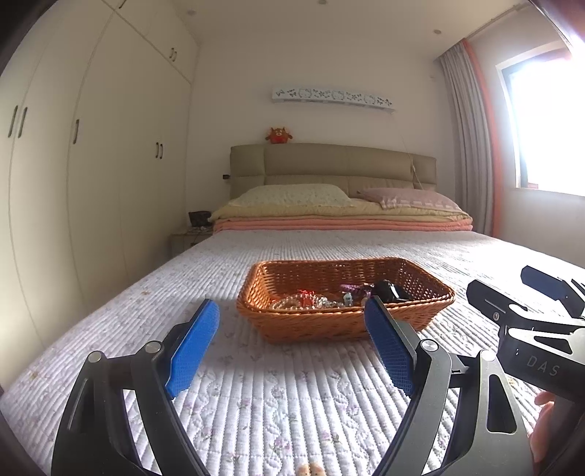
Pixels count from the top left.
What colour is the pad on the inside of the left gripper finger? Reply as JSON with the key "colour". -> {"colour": "blue"}
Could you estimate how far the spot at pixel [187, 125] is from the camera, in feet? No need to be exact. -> 6
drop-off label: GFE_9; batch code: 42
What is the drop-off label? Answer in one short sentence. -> The drop-off label is GFE_9.
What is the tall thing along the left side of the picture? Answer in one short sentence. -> It is a tall white wardrobe with dark handles.
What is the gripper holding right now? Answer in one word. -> Nothing
